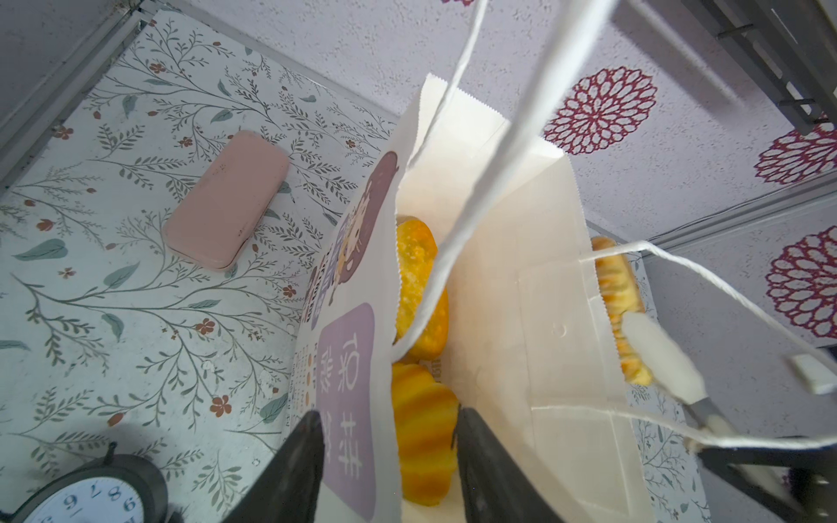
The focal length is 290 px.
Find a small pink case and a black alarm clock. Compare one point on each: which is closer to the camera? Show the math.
Small pink case: at (207, 229), depth ≈ 31.0 cm
Black alarm clock: at (114, 489), depth ≈ 21.8 cm
Depths: 21.8 < 31.0
Answer: black alarm clock
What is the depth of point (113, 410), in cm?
25.5
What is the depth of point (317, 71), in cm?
51.1
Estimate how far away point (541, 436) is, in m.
0.167
